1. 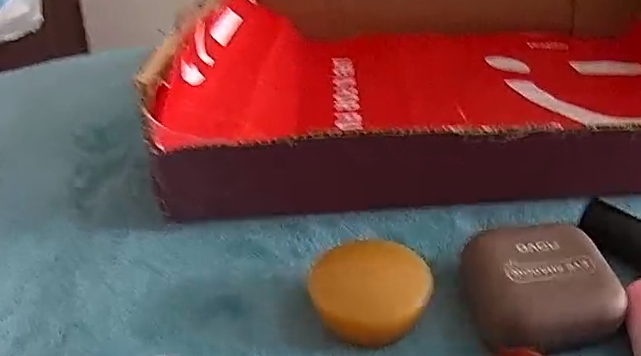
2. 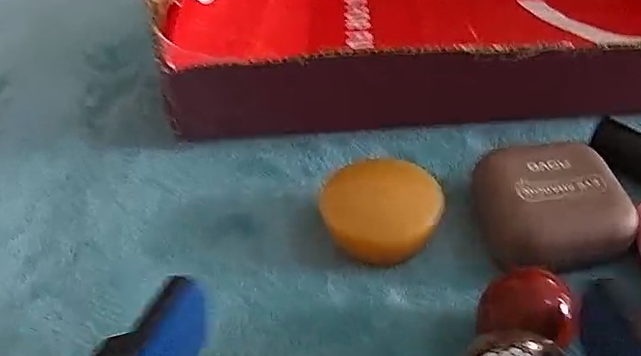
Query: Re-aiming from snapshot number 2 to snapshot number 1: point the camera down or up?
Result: up
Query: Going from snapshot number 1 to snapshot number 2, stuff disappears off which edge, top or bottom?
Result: top
